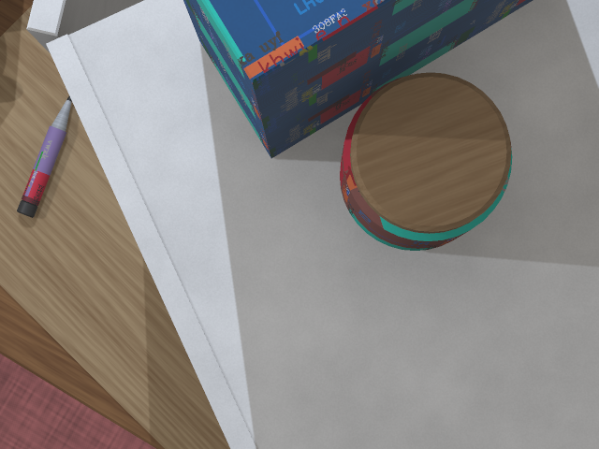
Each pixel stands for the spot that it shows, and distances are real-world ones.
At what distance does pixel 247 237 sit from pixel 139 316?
1.501ft

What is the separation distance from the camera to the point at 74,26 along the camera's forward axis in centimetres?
72.5

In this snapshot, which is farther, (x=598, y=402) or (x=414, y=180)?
(x=598, y=402)

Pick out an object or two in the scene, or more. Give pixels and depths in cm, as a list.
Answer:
- marker (45, 163): 112.3 cm

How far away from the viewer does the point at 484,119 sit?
583 mm

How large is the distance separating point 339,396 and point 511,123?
0.463 ft

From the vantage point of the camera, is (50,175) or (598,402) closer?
(598,402)

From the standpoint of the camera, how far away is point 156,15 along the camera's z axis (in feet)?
2.27

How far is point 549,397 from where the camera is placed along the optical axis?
0.68m

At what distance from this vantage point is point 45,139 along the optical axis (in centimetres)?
112.6

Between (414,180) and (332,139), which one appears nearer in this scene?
(414,180)

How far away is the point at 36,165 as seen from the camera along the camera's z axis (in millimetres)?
1124

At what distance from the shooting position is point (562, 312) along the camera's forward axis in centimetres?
68.1

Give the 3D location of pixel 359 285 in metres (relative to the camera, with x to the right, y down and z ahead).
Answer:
(0.026, 0.027, 0.682)

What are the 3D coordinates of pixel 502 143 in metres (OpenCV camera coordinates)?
(0.076, -0.030, 0.583)

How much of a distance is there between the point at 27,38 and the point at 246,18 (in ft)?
2.29

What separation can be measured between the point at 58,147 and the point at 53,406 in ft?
2.46

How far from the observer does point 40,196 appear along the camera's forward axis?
112.6cm
